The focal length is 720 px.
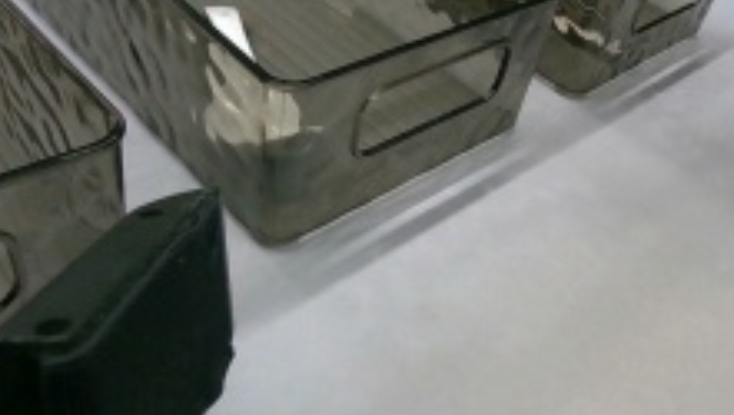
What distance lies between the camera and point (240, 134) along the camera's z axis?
251 millimetres

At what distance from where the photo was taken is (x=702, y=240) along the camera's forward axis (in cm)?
31.1

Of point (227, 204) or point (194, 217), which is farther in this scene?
point (227, 204)

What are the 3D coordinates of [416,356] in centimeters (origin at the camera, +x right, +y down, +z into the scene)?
(1.8, 5.1, 25.0)

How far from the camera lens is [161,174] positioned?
297 millimetres

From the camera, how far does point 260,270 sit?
0.881ft

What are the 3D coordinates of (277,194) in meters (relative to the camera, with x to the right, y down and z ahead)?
(-0.030, -0.005, 0.257)

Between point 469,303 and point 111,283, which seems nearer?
point 111,283

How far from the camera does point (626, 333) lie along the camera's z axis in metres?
0.268

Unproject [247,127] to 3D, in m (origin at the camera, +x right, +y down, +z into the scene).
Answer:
(-0.039, -0.027, 0.246)

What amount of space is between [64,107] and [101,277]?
0.168 metres

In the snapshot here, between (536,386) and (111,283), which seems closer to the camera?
(111,283)

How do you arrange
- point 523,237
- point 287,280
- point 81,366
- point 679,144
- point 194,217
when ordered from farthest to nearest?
point 679,144 > point 523,237 > point 287,280 > point 194,217 > point 81,366

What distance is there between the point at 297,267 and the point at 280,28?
0.532 feet

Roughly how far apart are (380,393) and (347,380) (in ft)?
0.039

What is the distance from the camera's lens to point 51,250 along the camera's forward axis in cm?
20.5

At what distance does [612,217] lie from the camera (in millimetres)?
314

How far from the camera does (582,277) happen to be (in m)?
0.286

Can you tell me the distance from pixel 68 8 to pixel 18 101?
0.267 feet

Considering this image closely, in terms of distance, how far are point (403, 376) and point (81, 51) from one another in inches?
8.32

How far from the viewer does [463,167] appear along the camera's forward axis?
1.064 ft

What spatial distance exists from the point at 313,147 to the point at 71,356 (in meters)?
0.185

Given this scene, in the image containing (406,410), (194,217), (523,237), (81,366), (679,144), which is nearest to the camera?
(81,366)
